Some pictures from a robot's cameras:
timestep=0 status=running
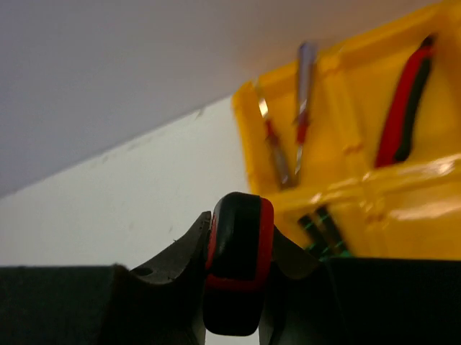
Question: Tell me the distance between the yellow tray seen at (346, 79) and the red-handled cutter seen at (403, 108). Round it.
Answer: 8 cm

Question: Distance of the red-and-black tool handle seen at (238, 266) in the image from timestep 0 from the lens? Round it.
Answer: 8 cm

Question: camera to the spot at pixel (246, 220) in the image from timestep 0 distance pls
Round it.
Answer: 8 cm

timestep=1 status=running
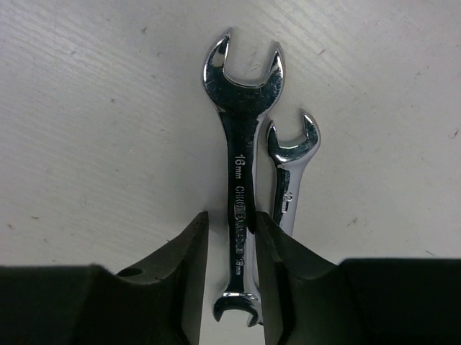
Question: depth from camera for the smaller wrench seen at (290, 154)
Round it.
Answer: 13 cm

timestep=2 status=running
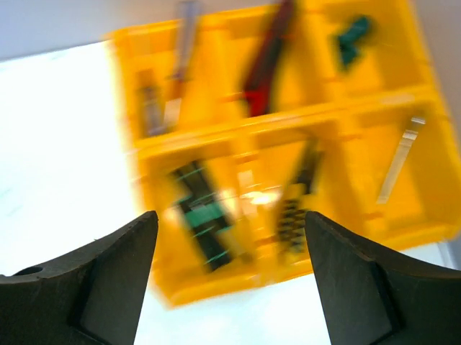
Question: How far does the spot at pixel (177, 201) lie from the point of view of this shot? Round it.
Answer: 36 cm

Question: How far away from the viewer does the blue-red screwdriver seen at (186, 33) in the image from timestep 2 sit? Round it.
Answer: 35 cm

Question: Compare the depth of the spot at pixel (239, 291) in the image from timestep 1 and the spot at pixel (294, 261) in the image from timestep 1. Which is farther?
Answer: The spot at pixel (239, 291) in the image from timestep 1

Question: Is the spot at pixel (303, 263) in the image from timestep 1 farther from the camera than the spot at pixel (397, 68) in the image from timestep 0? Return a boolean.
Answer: False

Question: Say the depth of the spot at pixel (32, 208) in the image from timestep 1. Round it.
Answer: 14 cm

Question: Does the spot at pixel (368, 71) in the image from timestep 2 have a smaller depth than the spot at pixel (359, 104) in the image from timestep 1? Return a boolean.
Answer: False

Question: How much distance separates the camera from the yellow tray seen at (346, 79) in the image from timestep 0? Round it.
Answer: 30 cm

